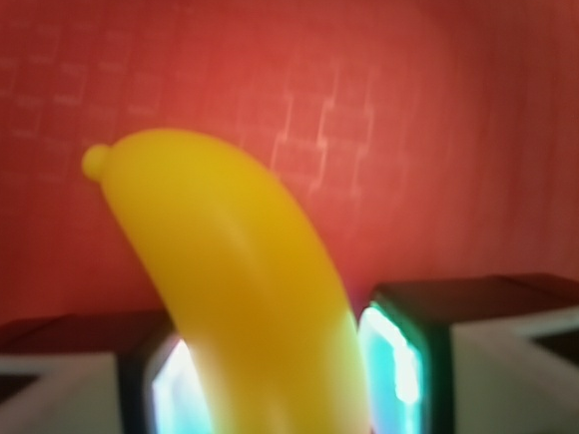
1. Distance of the surface at [305, 180] relative to the surface at [78, 99]? Answer in a sentence.
My estimate is 0.056 m.
2. What is the distance between the camera and the surface at [87, 226]? Answer in a sentence.
That's 0.072 m.
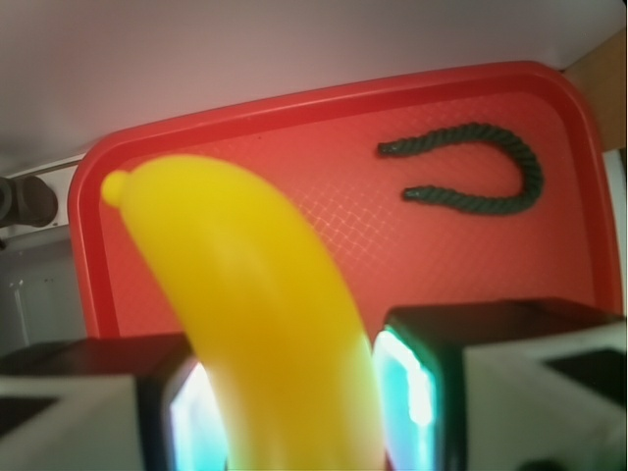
3. Distance of the surface at [564, 278] relative to the surface at [499, 82]? Answer in a sentence.
My estimate is 0.159 m.
4. What is the distance between the camera and the surface at [497, 243]? Answer in a sentence.
That's 0.239 m.
